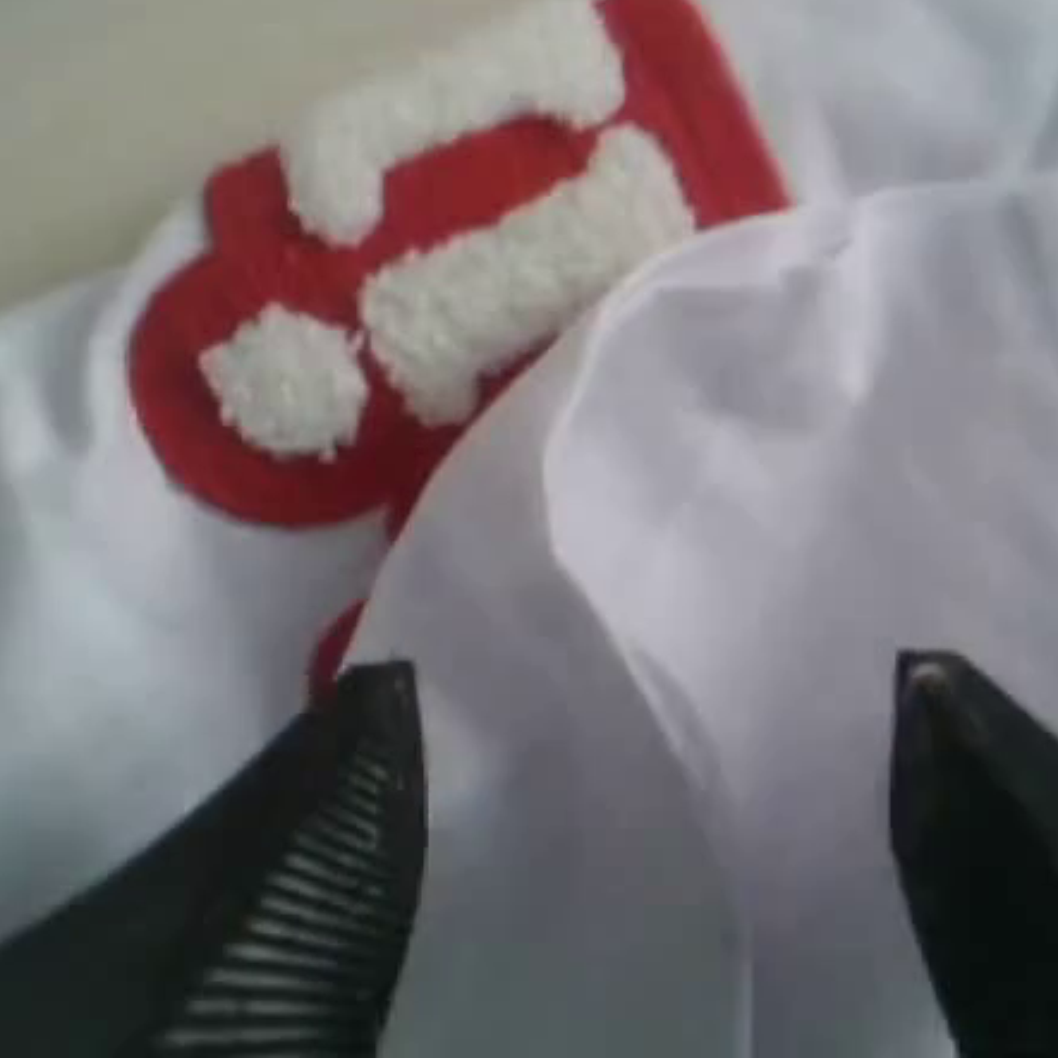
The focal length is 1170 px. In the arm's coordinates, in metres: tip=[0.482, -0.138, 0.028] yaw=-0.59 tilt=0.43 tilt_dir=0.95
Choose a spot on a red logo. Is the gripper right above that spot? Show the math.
Red logo: pixel (238, 472)
Where the gripper would land: (648, 690)
Error right in the picture ~ -0.058 m
Error up in the picture ~ 0.029 m
Picture right, in the arm's axes = (cos(yaw), sin(yaw)) = (cos(-0.59), sin(-0.59)) = (0.831, -0.556)
Picture up, in the arm's axes = (-sin(yaw), cos(yaw)) = (0.556, 0.831)
Move = error right * picture right + error up * picture up = -0.058 * (0.831, -0.556) + 0.029 * (0.556, 0.831) = (-0.032, 0.056) m
Goal = tip + move = (0.482, -0.138) + (-0.032, 0.056) = (0.450, -0.082) m
Distance to move = sqrt((-0.032)**2 + 0.056**2) = 0.064 m
Lined up (within 0.02 m)? 0.064 >= 0.02, so no
